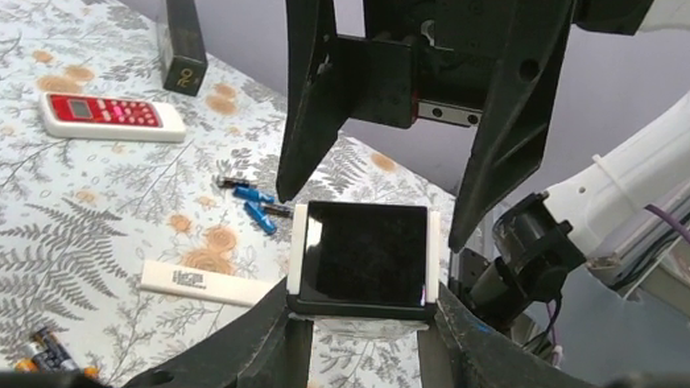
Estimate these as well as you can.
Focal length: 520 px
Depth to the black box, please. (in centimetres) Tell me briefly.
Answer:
Close to 62.2 centimetres.
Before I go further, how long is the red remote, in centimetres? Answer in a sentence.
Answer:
I'd put the red remote at 13.3 centimetres.
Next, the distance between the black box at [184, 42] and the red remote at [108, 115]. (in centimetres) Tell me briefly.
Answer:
~16.4 centimetres
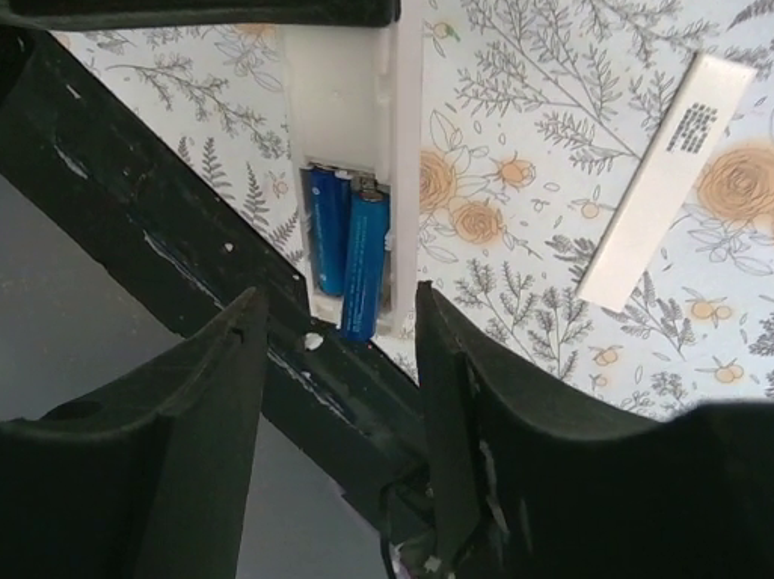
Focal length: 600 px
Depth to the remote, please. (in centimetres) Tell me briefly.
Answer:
Close to 13.4 centimetres.
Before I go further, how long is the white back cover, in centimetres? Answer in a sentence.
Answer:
I'd put the white back cover at 14.9 centimetres.
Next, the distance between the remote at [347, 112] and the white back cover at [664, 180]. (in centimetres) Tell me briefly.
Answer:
~24.8 centimetres
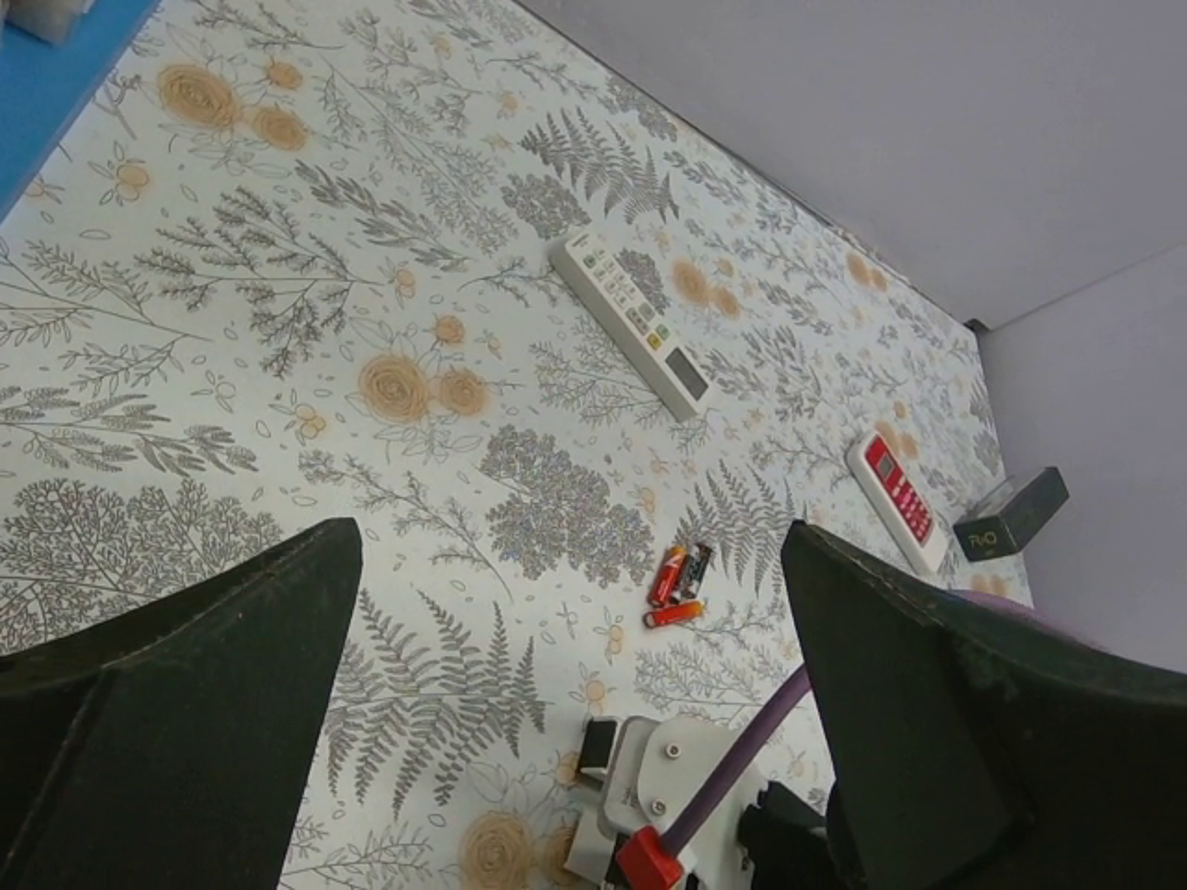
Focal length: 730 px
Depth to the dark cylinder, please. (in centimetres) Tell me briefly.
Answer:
Close to 46.9 centimetres.
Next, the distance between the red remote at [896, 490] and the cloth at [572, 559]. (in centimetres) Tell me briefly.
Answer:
~36.0 centimetres
